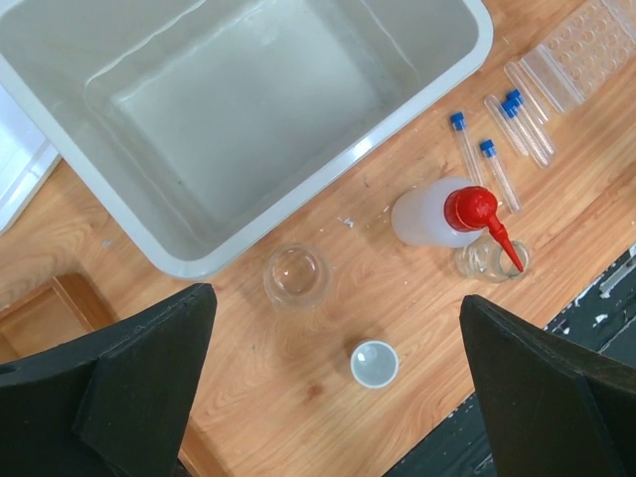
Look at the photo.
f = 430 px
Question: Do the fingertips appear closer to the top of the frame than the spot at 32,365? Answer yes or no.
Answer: Yes.

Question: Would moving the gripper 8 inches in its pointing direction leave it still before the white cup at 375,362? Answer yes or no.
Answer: No

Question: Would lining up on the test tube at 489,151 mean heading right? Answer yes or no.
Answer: Yes

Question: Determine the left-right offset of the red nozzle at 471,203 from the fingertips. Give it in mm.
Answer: 93 millimeters right, more or less.

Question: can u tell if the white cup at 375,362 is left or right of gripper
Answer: For the white cup at 375,362, it's right.

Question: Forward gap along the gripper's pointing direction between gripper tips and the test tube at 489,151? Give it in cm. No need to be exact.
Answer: Roughly 28 centimeters.

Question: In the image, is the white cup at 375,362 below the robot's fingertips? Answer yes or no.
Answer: Yes.

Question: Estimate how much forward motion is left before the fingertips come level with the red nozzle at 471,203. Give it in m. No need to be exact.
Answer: I'd say 0.14 meters.

